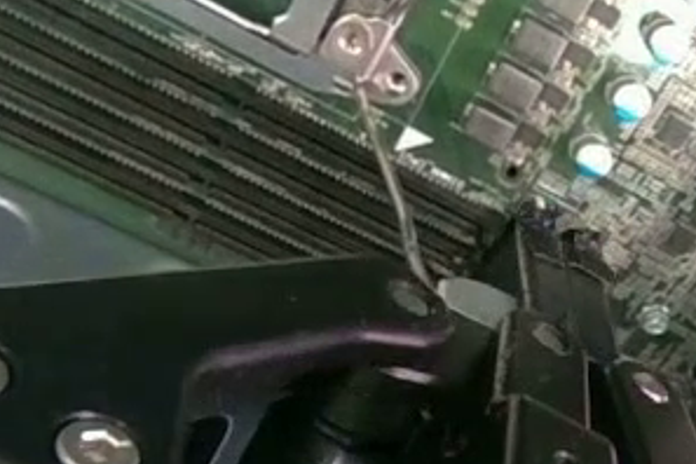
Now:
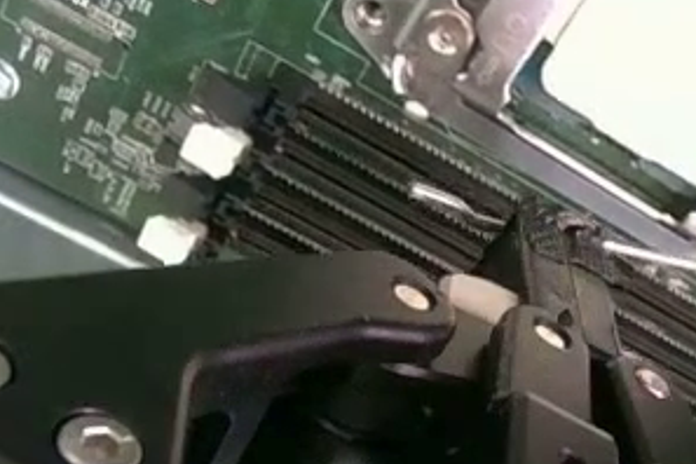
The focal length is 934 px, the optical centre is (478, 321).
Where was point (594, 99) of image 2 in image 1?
out of view
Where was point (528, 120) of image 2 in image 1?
out of view
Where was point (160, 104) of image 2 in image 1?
out of view
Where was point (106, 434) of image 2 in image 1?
on the gripper
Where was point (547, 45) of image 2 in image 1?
out of view
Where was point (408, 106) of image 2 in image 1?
out of view
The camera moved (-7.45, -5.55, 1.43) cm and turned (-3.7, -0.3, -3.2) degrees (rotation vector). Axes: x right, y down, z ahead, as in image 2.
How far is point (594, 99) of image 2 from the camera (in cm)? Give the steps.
Match in image 1: out of view, so can't triangulate
Depth by eye ≈ 15.7 cm
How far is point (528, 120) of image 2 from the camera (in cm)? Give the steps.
Match in image 1: out of view, so can't triangulate
Depth by eye ≈ 16.5 cm
